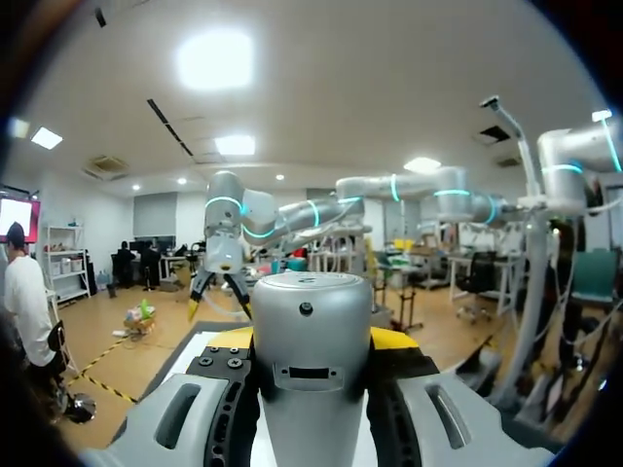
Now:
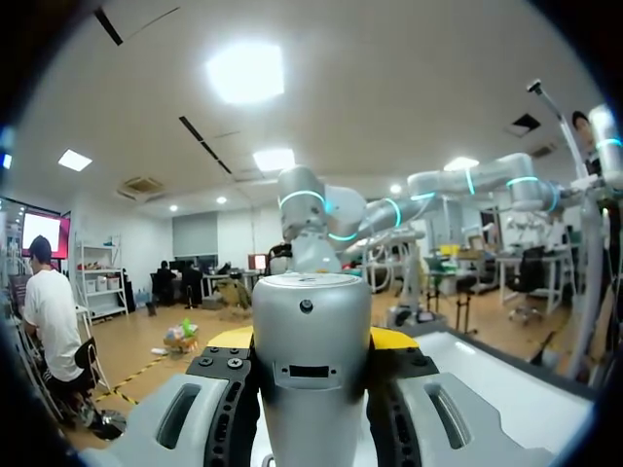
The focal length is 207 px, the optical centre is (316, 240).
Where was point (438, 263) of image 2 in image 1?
[385, 257]
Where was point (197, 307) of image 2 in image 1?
[154, 289]
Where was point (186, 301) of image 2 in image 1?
[144, 282]
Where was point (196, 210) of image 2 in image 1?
[157, 190]
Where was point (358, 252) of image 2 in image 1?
[302, 242]
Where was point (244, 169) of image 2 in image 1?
[205, 153]
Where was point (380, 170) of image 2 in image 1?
[339, 162]
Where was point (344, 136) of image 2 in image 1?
[305, 127]
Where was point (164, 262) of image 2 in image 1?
[124, 242]
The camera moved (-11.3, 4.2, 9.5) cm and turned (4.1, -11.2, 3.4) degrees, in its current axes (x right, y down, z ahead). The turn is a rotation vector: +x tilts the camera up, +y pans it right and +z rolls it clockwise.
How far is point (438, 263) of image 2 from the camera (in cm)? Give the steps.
Match in image 1: (385, 257)
Lens distortion: too large to triangulate
Estimated depth ~ 214.1 cm
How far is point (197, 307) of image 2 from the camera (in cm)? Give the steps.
Match in image 1: (154, 289)
Lens distortion: too large to triangulate
Estimated depth ~ 406.0 cm
